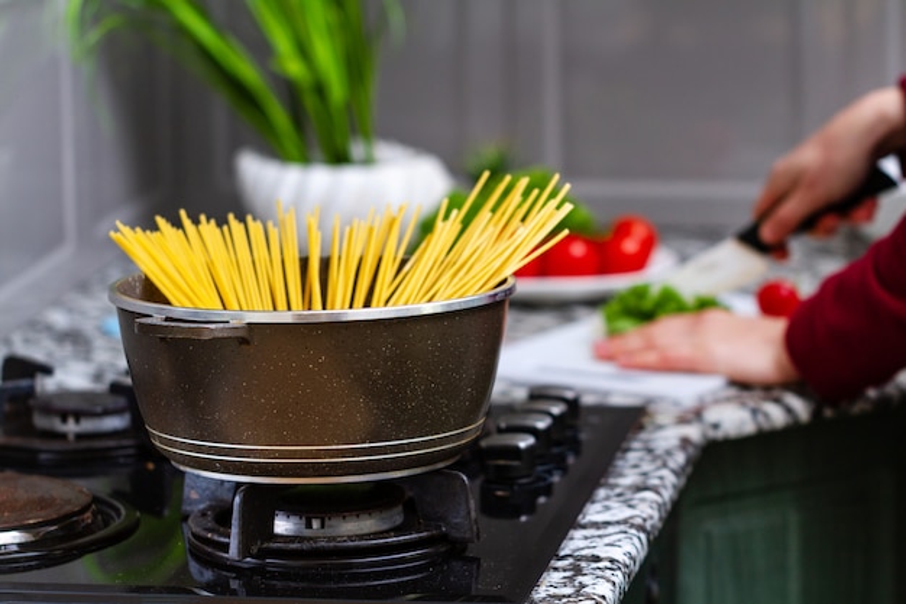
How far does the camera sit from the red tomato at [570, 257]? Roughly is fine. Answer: 2.5 m
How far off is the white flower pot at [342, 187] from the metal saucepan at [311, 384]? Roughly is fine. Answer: 1.0 m
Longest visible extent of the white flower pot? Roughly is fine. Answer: 0.2 m
